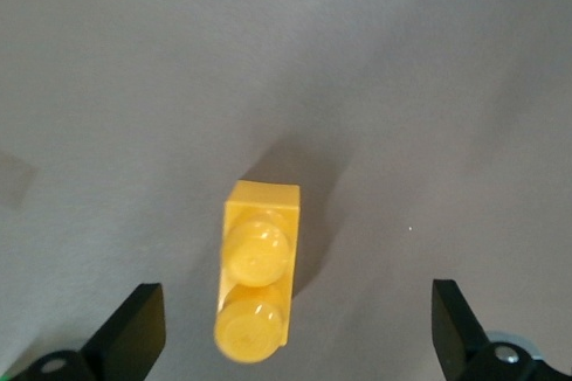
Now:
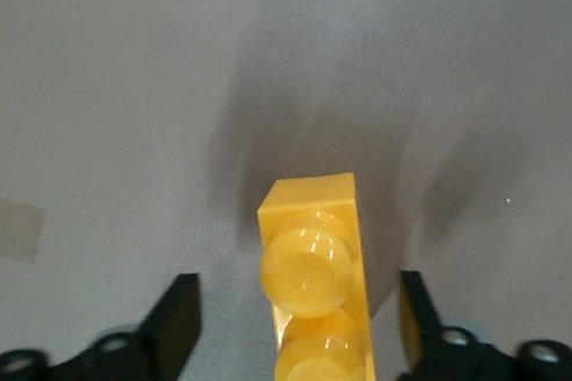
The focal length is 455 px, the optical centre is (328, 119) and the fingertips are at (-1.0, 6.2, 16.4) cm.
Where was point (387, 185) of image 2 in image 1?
[323, 199]
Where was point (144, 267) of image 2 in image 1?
[115, 229]
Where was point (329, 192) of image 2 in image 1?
[280, 197]
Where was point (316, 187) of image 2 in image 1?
[271, 192]
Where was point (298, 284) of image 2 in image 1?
[249, 261]
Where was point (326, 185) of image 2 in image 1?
[279, 192]
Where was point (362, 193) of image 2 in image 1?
[303, 202]
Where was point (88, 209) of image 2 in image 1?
[76, 174]
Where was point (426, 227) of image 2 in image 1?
[347, 236]
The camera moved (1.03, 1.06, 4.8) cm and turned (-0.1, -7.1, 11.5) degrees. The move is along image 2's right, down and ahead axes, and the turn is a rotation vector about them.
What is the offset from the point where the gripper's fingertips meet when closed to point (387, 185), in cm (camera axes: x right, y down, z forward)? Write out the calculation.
Same point in image 1: (323, 199)
Lens distortion: small
Corrected for the turn = (323, 199) rotated by (0.1, 7.1, -11.5) degrees = (395, 193)
Parallax in x = 395 - 387 = 8 px, too small to triangulate
Depth by eye ≈ 17.2 cm
Right of the camera = (x - centre x) · depth / focal length = (387 - 328) · 17.2 / 455 = 2.2 cm
Down from the camera = (y - centre y) · depth / focal length = (185 - 119) · 17.2 / 455 = 2.5 cm
Offset = (right, down, depth) - fingertips = (2.2, 2.5, 17.2) - (-1.0, 6.2, 16.4) = (3.2, -3.7, 0.8) cm
Between the fingers? no
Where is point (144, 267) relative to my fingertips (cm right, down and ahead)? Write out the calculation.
Same point in image 1: (115, 229)
Lens distortion: small
Corrected for the turn = (115, 229) rotated by (0.1, 7.1, -11.5) degrees = (204, 256)
Parallax in x = 204 - 144 = 60 px
Pixels from centre = 204 - 328 = -124 px
Depth = (focal length · move right - pixels from centre · move ahead) / parallax = (455 · 1.03 - (-124) · 4.8) / 60 = (468.65 - (-595.2)) / 60 = 1063.85 / 60 = 17.7 cm
Right of the camera = (x - centre x) · depth / focal length = (144 - 328) · 17.7 / 455 = -7.2 cm
Down from the camera = (y - centre y) · depth / focal length = (267 - 119) · 17.7 / 455 = 5.8 cm
Offset = (right, down, depth) - fingertips = (-7.2, 5.8, 17.7) - (-1.0, 6.2, 16.4) = (-6.2, -0.4, 1.3) cm
Between the fingers? no
